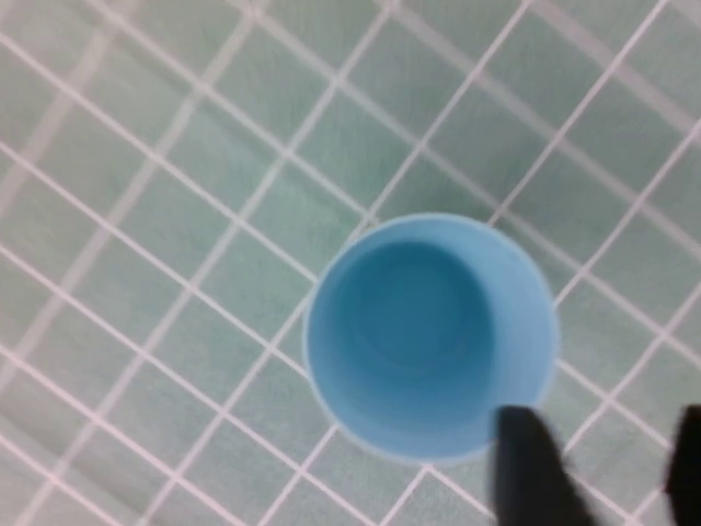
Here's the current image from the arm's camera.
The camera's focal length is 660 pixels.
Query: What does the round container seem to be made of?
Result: It looks like it is made of smooth plastic.
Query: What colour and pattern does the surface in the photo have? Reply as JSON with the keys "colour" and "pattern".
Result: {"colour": "pale green", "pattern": "grid of light lines"}
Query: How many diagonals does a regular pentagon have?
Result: Five diagonals
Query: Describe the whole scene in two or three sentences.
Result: A round blue cup is seen from above, standing on a pale green surface with light crossing lines. Two dark, blurry shapes, probably the gripper's fingers, come in at the lower right. Nothing else is on the part of the surface in view.
Query: Please determine how far apart the spot at pixel x=345, y=182 and the blue cup near x=431, y=333 are. No need to be exact. Write numbers in words.
Result: eighty-three millimetres
